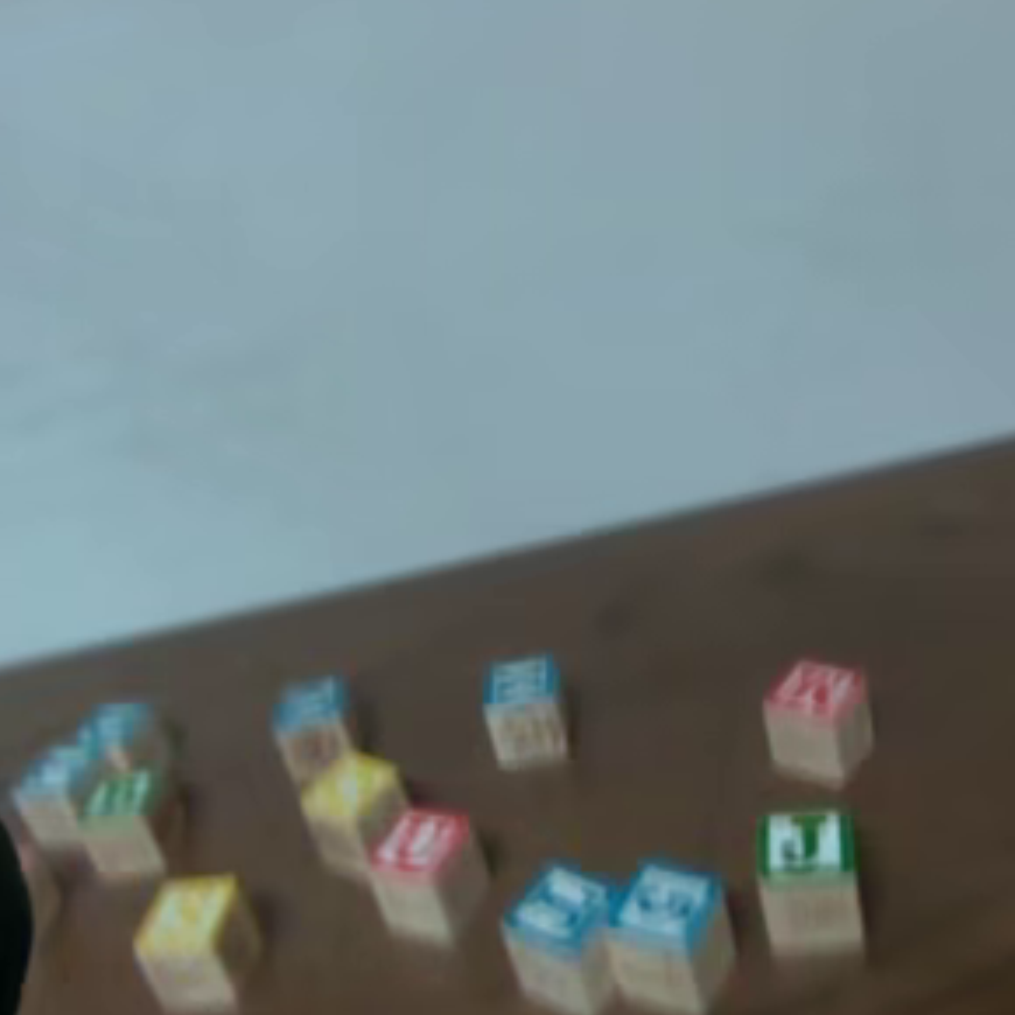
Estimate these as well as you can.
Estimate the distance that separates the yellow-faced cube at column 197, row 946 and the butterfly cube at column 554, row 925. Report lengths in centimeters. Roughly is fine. 13 centimeters
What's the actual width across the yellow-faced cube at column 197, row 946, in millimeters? 41 millimeters
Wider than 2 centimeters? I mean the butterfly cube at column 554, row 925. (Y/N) Y
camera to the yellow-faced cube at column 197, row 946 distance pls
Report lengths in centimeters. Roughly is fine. 39 centimeters
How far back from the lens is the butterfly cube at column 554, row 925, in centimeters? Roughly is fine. 36 centimeters
